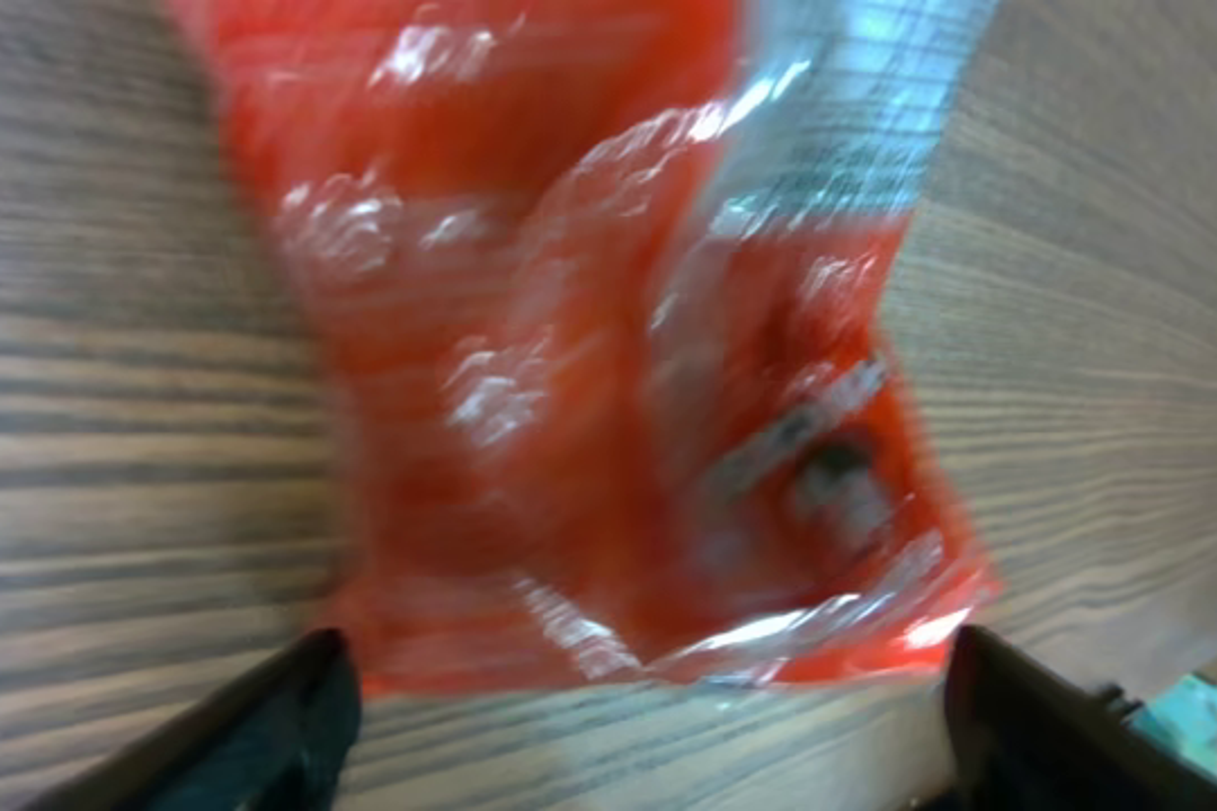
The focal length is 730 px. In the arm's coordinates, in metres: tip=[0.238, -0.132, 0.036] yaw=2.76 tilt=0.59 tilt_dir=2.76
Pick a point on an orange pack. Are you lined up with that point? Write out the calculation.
Orange pack: at (584, 188)
Spot straight below the gripper: (507, 506)
Offset right in the picture ~ 0.018 m
Offset up in the picture ~ 0.052 m
Picture right, in the arm's axes = (cos(yaw), sin(yaw)) = (cos(2.76), sin(2.76)) = (-0.928, 0.372)
Picture up, in the arm's axes = (-sin(yaw), cos(yaw)) = (-0.372, -0.928)
Move = offset right * picture right + offset up * picture up = 0.018 * (-0.928, 0.372) + 0.052 * (-0.372, -0.928) = (-0.036, -0.042) m
New position = tip + move = (0.238, -0.132) + (-0.036, -0.042) = (0.202, -0.174) m
Length of the move = sqrt((-0.036)**2 + (-0.042)**2) = 0.055 m
Lined up (within 0.02 m)? 0.055 >= 0.02, so no
